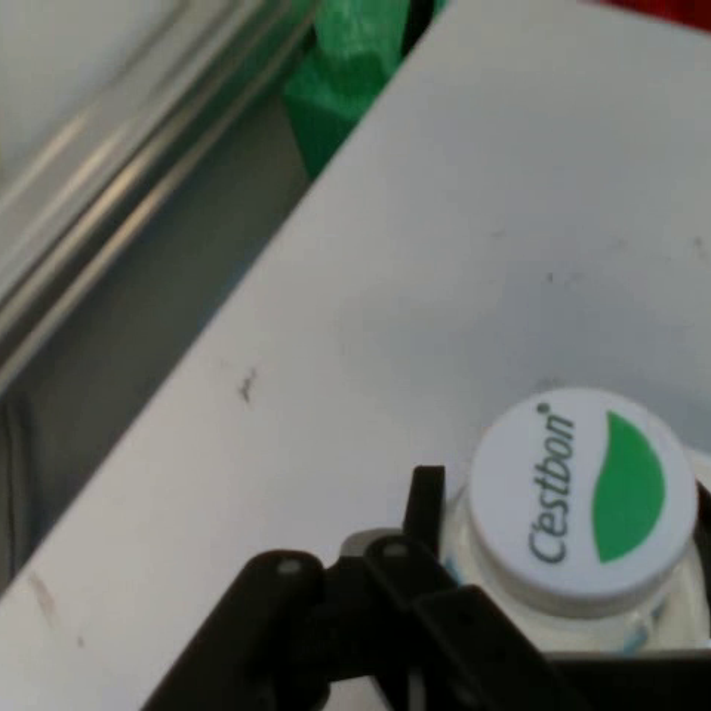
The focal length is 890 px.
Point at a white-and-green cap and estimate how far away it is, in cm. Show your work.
Location: (582, 482)
Edge pixels: (468, 502), (696, 502)
Size in the image = 696 − 468 = 228 px
True size ≈ 3.6 cm
Depth = focal length × true size / size in the image = 890 × 3.6 / 228 = 14.1 cm
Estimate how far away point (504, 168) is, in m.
0.488
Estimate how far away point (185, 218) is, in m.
0.721
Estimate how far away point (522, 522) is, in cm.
14.2
